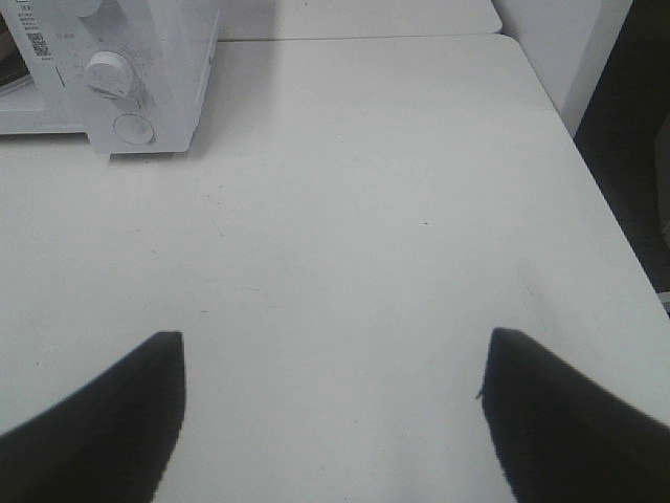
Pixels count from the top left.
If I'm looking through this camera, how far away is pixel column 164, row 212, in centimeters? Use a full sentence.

The z-distance from the camera to pixel column 164, row 212 is 49.4 centimeters.

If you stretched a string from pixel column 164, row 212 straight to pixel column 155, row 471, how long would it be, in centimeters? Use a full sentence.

The distance from pixel column 164, row 212 to pixel column 155, row 471 is 41.6 centimeters.

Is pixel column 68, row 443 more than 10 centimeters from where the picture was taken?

No

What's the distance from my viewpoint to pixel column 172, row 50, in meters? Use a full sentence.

Measured from the camera, pixel column 172, row 50 is 0.473 meters away.

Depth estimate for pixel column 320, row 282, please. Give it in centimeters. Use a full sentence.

Looking through the camera, pixel column 320, row 282 is about 43.8 centimeters away.

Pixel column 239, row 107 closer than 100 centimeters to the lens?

Yes

